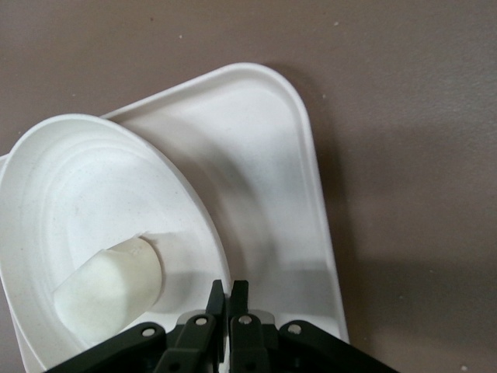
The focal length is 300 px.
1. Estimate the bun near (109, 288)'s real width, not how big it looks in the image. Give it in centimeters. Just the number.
4.1
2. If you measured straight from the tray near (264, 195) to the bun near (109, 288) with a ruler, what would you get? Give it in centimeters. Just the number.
9.6
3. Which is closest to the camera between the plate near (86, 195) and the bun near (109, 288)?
bun
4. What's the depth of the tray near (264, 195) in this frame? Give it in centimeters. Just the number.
15.2
